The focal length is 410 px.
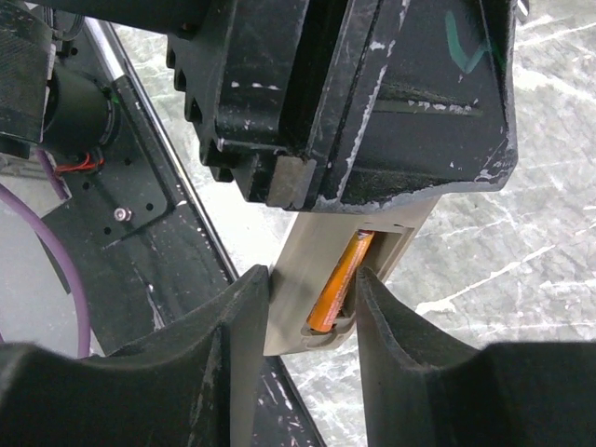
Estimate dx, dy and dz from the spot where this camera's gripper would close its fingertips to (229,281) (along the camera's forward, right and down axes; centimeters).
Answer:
(17.0, -5.7, 2.7)

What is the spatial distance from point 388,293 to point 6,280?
35.8 cm

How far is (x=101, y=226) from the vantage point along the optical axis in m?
0.331

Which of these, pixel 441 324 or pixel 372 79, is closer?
pixel 372 79

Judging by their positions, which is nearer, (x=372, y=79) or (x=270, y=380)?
(x=372, y=79)

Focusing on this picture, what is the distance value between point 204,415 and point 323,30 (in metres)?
0.067

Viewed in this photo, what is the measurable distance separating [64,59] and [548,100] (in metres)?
0.379

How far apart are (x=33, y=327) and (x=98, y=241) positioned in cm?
9.2

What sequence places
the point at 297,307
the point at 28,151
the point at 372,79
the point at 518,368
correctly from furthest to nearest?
the point at 28,151 > the point at 297,307 > the point at 372,79 > the point at 518,368

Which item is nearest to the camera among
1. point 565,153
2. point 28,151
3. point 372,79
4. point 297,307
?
point 372,79

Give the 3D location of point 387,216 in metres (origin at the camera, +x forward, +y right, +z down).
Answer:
(0.130, 0.030, -0.002)

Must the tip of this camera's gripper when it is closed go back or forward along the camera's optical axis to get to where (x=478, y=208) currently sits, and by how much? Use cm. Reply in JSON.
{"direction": "forward", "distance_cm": 13.7}

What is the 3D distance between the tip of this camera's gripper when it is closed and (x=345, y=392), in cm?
19.2

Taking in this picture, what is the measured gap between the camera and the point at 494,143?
0.369 ft

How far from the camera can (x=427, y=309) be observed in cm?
29.3

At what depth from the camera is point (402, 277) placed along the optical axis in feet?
0.971

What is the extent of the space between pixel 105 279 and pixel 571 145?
0.368m

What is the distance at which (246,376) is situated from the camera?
0.107m

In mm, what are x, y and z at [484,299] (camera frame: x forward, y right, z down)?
(285, 136, 55)

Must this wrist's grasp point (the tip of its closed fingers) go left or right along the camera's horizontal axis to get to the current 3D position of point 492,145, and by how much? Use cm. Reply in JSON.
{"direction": "right", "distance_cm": 5.1}

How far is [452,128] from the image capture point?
10.1 cm

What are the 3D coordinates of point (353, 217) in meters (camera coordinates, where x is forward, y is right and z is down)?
(0.125, 0.017, -0.002)

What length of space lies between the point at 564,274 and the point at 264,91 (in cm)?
29.6

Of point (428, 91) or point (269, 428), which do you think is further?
point (269, 428)

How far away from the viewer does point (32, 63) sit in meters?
0.228

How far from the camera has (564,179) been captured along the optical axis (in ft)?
0.903

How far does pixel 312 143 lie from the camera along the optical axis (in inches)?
2.69
